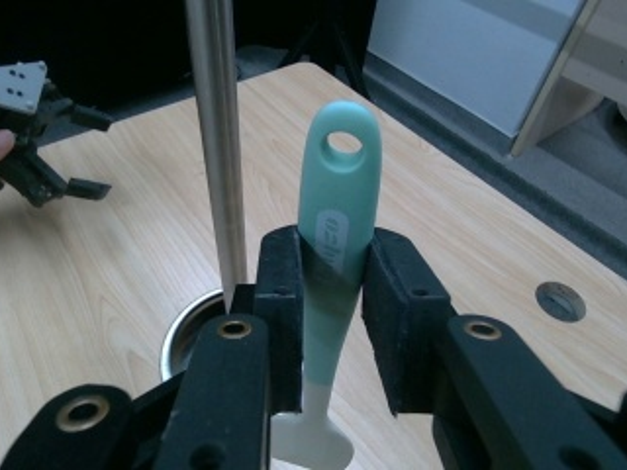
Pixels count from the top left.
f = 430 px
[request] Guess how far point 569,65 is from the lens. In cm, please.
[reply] Roughly 128.6 cm from the viewpoint.
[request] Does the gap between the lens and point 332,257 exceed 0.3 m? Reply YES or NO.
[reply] NO
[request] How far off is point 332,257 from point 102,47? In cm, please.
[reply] approx 173.3 cm
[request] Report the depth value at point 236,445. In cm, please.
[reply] Around 4.8 cm.
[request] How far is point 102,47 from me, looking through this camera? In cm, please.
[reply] Close to 149.8 cm.
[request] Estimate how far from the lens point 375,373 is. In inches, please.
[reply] Somewhere near 15.1 in.
